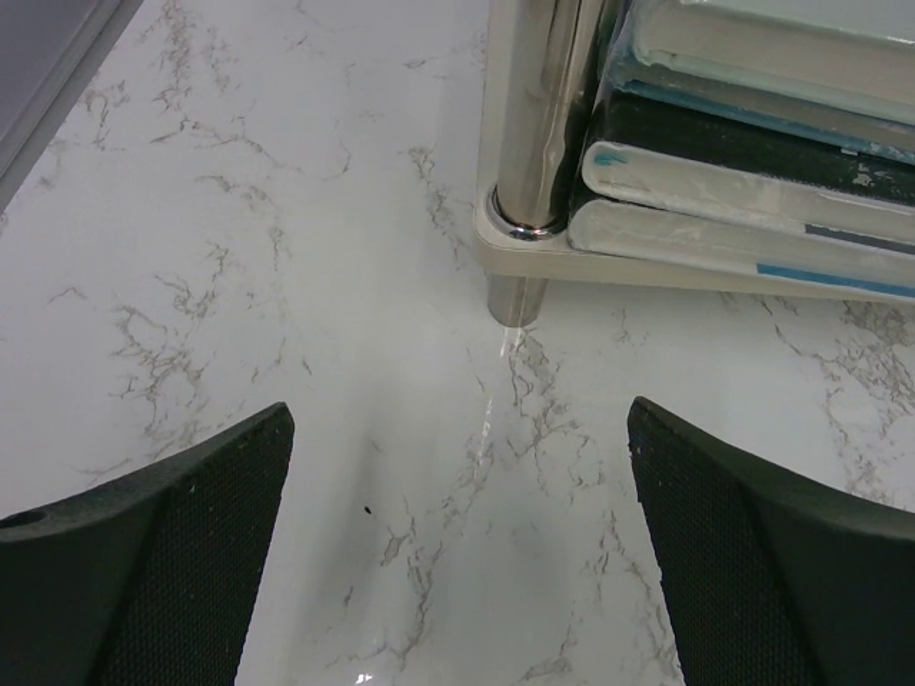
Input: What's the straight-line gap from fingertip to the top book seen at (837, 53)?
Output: Right now, the top book seen at (837, 53) is 11.9 cm from the gripper tips.
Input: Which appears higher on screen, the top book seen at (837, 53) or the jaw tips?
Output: The top book seen at (837, 53) is higher in the picture.
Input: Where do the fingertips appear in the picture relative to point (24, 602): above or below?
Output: The fingertips appear above point (24, 602) in the picture.
